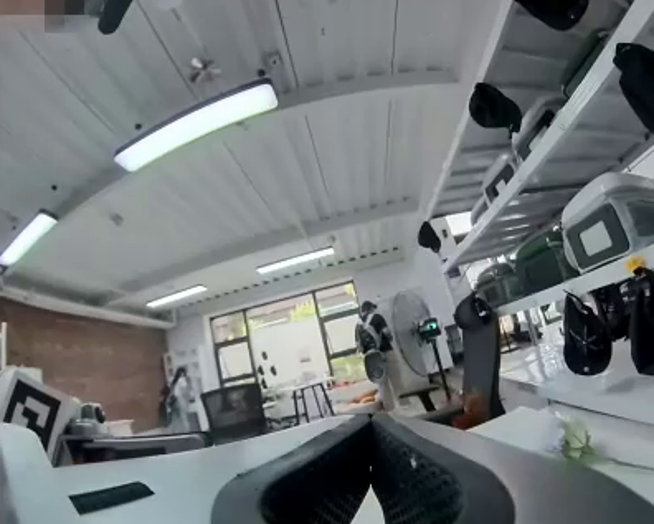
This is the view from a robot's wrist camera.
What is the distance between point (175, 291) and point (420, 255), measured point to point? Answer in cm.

I'd say 447 cm.

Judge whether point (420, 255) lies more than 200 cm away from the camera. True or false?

True

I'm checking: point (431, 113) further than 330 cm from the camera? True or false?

False

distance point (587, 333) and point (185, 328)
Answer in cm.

I get 559 cm.

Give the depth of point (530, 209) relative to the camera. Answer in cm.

The depth is 97 cm.

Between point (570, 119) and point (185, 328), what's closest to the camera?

Point (570, 119) sits closer.

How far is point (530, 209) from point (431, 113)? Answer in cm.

Just about 168 cm.

